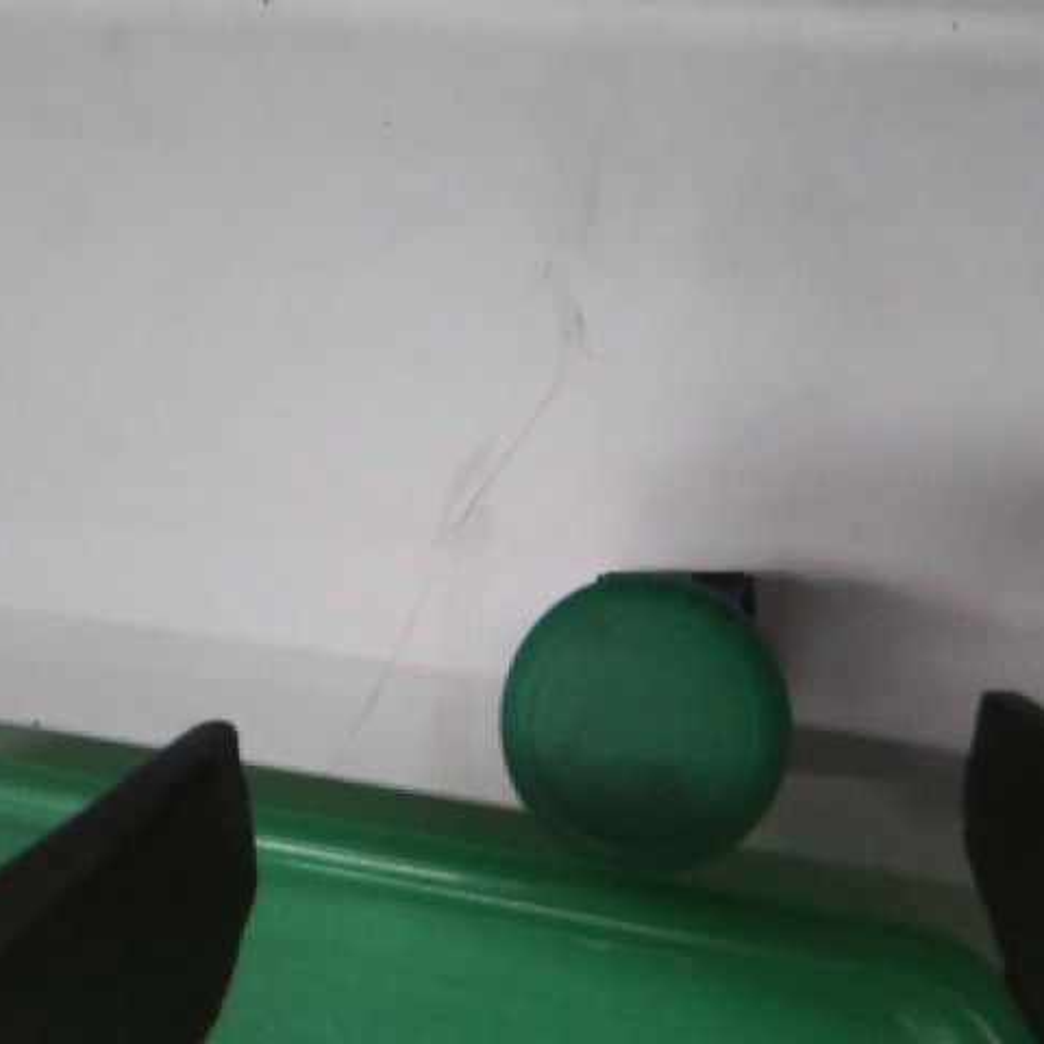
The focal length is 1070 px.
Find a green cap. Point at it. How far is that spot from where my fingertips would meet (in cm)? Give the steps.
Where the fingertips would meet: at (624, 790), depth ≈ 11.7 cm
Green cap: at (649, 718), depth ≈ 14.2 cm
Forward = object depth - fingertip depth = 14.2 - 11.7 = 2.5 cm
Right of the fingertips ≈ 0.4 cm
Down from the fingertips ≈ -0.2 cm
Distance = sqrt(forward^2 + right^2 + down^2) = sqrt(2.5^2 + 0.4^2 + (-0.2)^2) = 2.5 cm
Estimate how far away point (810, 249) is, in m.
0.221
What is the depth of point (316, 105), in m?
0.238
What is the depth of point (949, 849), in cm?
20.7
